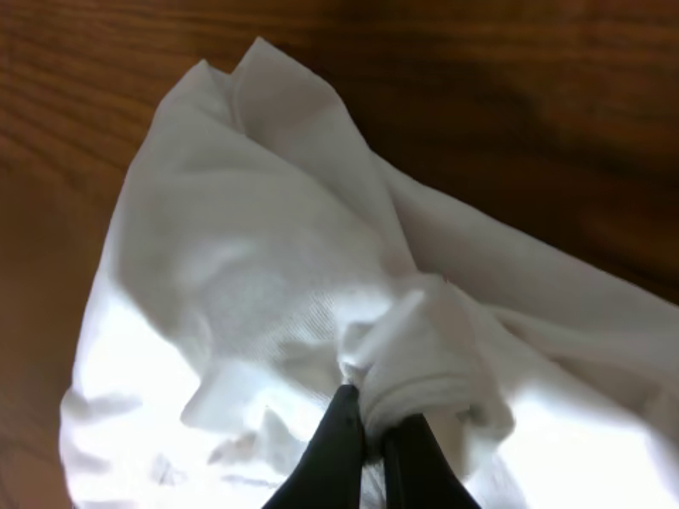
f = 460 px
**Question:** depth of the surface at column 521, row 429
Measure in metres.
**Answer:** 0.121 metres

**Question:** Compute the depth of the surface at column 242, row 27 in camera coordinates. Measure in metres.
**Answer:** 0.192 metres

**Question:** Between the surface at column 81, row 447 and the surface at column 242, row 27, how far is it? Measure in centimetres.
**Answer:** 18.2 centimetres

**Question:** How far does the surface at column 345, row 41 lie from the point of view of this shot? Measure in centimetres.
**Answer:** 16.5 centimetres

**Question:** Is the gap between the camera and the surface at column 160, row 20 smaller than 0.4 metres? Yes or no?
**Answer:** Yes

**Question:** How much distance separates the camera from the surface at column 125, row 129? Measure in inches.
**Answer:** 9.4 inches

